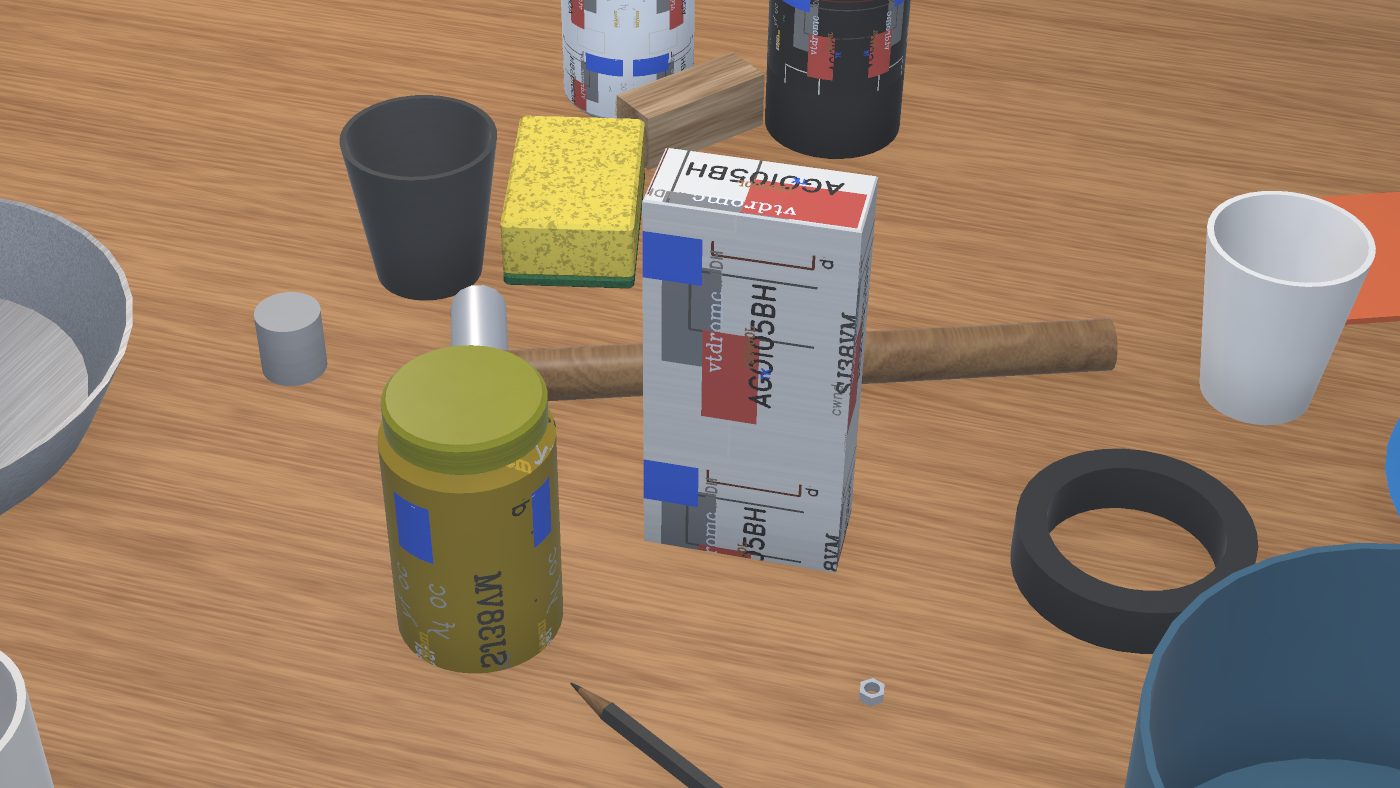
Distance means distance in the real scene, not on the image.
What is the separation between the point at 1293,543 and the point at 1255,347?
0.09m

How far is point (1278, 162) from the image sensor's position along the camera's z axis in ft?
3.79

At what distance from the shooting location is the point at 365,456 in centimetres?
95.8

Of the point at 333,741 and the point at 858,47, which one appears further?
the point at 858,47

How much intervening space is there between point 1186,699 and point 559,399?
1.128 ft

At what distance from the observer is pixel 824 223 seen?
0.79 metres

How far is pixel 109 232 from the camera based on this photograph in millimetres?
1090

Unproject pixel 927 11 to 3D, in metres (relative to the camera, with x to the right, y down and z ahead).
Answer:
(0.139, -0.233, 1.279)

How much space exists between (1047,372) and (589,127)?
27.8cm

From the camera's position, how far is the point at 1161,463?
925 millimetres

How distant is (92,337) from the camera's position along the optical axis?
1.00m

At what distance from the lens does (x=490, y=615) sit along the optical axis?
828 millimetres

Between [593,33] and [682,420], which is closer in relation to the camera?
[682,420]

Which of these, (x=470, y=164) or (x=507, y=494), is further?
(x=470, y=164)

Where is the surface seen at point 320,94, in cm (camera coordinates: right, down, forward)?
(-21.6, -17.1, 119.6)

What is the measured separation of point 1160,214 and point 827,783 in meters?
0.43

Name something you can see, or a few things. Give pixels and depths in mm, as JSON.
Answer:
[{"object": "box", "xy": [753, 354], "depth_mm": 837}]

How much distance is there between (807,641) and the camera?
0.87m
